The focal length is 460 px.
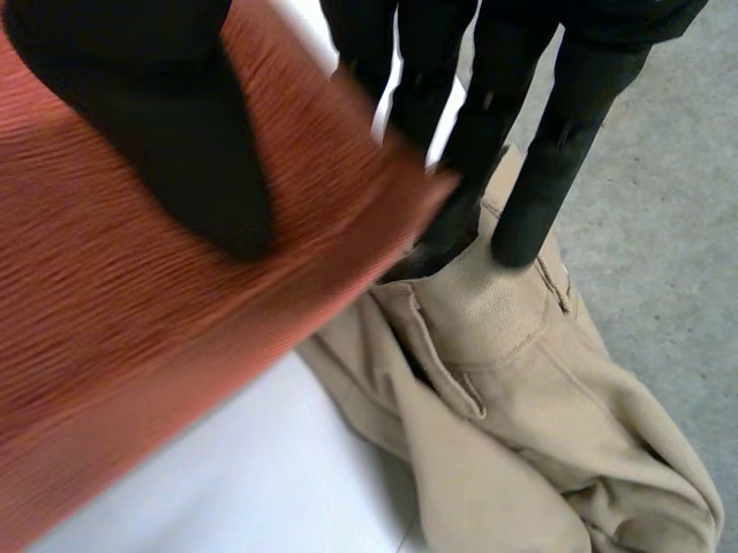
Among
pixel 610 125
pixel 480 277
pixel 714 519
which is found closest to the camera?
pixel 480 277

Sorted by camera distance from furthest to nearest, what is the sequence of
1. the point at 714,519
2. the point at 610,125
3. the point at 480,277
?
the point at 610,125, the point at 714,519, the point at 480,277

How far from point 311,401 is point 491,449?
7.3 cm

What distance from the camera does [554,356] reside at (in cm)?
14.8

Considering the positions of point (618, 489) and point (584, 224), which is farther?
point (584, 224)

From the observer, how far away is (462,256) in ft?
0.46

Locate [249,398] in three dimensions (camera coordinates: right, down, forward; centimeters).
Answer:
(-4.2, 4.6, 16.5)

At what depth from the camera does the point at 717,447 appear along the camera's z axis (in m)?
0.57

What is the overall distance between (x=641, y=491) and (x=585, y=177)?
427 mm

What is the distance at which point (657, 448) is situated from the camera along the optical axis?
173 millimetres

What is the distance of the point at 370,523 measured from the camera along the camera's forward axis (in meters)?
0.18

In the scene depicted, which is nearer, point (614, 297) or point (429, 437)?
point (429, 437)

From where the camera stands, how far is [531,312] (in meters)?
0.15

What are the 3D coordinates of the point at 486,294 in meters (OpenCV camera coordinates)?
(0.037, 0.007, 0.141)

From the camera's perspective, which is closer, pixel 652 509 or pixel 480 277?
pixel 480 277

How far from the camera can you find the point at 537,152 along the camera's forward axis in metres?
0.12

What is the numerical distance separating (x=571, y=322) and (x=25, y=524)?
0.17 meters

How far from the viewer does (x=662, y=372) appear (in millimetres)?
568

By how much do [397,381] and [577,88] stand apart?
4.08 inches

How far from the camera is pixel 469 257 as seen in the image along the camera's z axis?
14.1 centimetres

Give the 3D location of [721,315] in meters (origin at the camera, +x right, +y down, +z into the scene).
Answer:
(0.408, 0.048, 0.515)

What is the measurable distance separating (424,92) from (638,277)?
20.38 inches

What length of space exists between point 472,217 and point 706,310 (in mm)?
517
